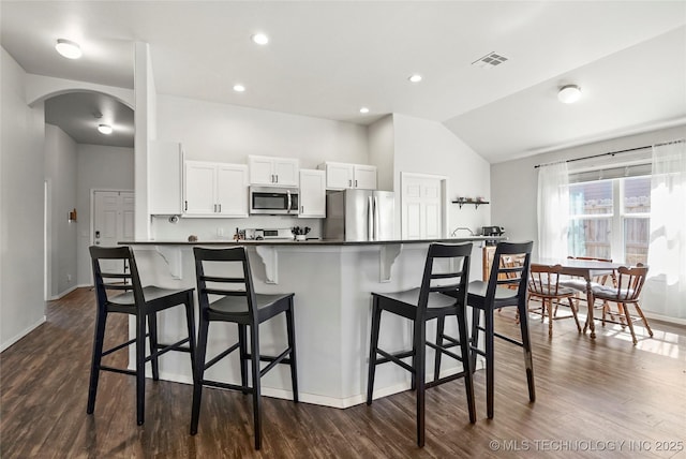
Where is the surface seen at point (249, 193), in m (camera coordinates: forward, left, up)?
(4.66, 1.30, 0.50)

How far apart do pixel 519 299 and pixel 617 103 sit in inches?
139

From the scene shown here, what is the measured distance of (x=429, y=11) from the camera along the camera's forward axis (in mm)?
2734

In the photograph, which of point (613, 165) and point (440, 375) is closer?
point (440, 375)

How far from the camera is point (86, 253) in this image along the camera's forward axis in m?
6.72

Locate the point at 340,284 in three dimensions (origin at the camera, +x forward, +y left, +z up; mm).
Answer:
(2166, 17, -355)

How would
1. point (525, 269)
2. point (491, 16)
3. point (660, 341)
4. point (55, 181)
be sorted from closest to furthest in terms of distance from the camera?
point (525, 269) < point (491, 16) < point (660, 341) < point (55, 181)

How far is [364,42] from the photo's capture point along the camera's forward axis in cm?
320

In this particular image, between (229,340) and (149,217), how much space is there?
1.60 metres

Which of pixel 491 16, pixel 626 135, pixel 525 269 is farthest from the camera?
pixel 626 135

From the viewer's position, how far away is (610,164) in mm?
4684

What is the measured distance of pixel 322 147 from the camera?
17.8 ft

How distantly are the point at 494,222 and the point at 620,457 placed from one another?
16.7ft

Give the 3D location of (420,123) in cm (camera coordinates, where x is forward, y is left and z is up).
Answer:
(550, -127, 172)

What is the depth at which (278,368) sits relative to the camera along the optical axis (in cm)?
229

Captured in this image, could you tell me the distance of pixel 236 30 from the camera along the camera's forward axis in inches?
118

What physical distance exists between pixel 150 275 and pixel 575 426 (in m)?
3.05

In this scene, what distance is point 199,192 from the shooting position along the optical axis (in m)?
4.37

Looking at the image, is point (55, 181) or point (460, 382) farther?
point (55, 181)

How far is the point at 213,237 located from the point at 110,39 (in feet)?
8.16

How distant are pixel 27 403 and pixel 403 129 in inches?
202

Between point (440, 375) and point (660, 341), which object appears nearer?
point (440, 375)

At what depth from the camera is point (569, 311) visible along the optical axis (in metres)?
4.69
